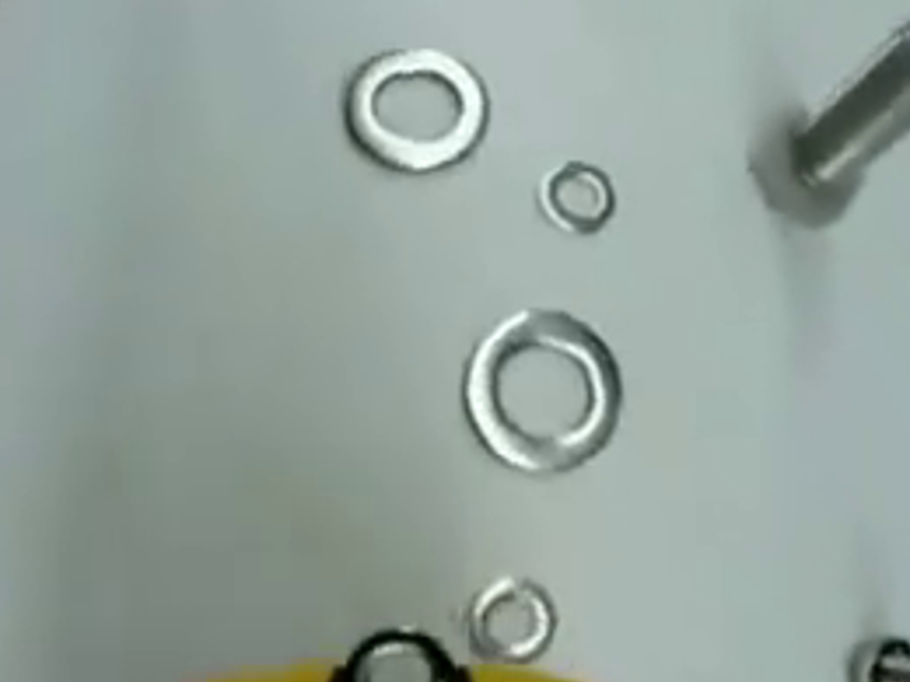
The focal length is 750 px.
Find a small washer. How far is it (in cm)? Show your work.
Pixel: (397, 152)
Opposite edges: (348, 111), (484, 111)
Apparent size = 484 - 348 = 136 px
Actual size ≈ 3.4 cm
Depth = focal length × actual size / apparent size = 750 × 3.4 / 136 = 18.8 cm
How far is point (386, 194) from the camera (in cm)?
17.1
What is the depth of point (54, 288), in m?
0.164
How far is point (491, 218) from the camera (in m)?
0.170
